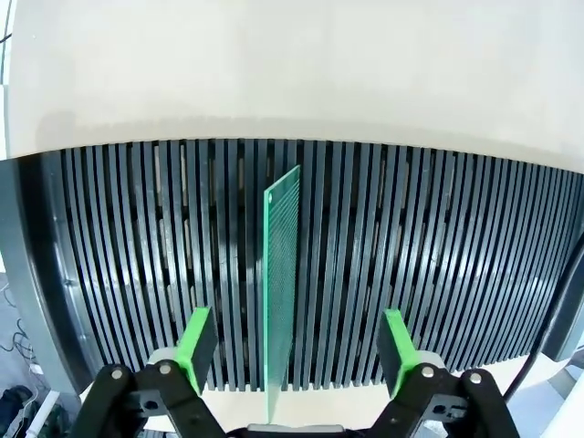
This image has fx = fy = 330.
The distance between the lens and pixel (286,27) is 169mm.
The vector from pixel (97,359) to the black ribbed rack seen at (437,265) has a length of 256mm.
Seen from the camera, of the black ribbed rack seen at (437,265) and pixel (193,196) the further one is the black ribbed rack seen at (437,265).
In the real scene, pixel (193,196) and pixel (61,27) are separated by 159mm, point to point.
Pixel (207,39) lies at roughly 168mm from the camera.
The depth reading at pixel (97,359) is 203mm.
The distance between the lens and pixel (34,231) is 156mm.
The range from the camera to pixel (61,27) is 151mm.
